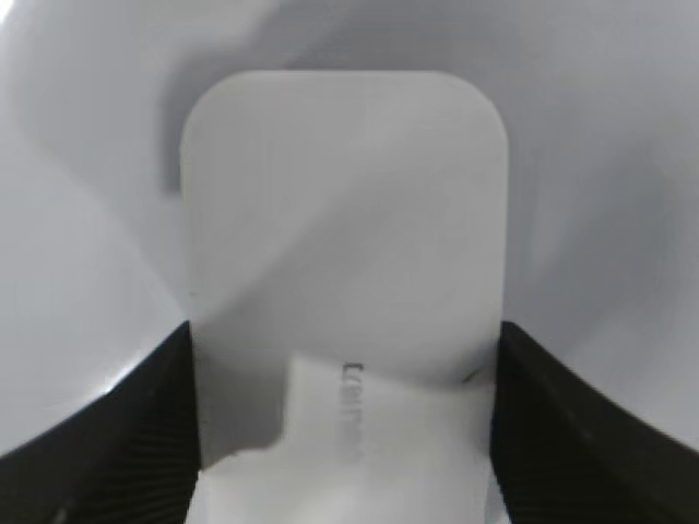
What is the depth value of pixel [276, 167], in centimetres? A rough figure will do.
Roughly 10 centimetres

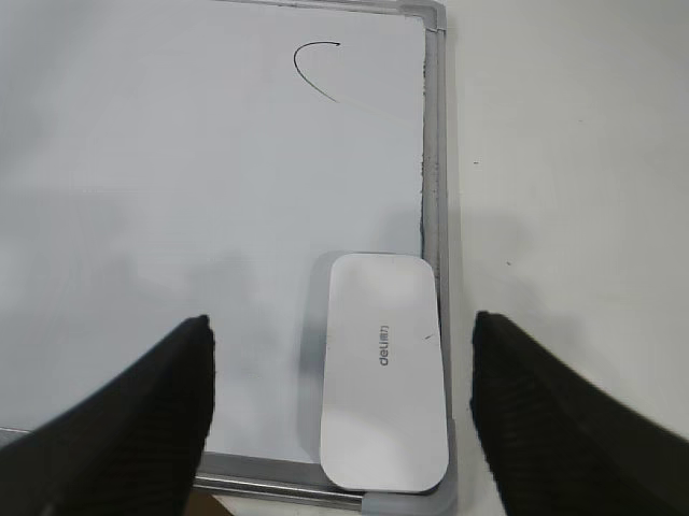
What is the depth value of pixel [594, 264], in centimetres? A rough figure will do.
Roughly 36 centimetres

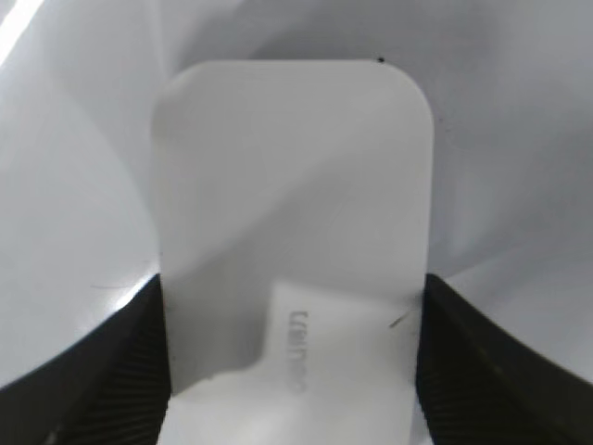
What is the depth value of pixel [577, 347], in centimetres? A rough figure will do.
Roughly 15 centimetres

